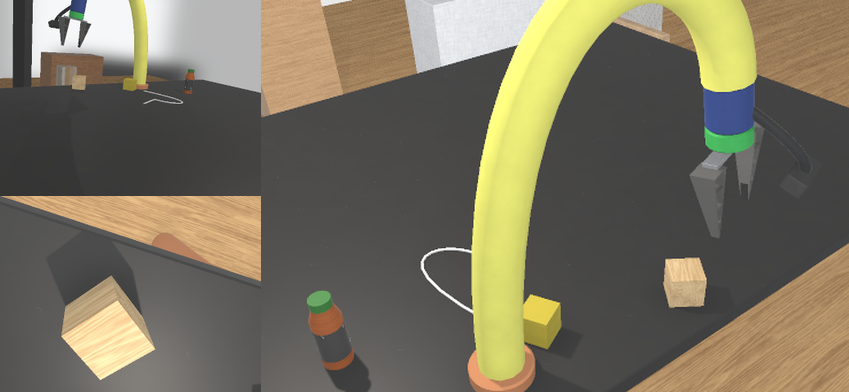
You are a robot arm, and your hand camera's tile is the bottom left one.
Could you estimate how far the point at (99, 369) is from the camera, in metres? About 0.227 m.
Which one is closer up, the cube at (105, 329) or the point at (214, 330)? The cube at (105, 329) is closer.
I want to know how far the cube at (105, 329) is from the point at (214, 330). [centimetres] That's roughly 12.2 cm.
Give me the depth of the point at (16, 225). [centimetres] It's 21.9 cm away.
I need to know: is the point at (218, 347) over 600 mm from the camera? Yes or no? No
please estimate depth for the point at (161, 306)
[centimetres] About 27.0 cm.
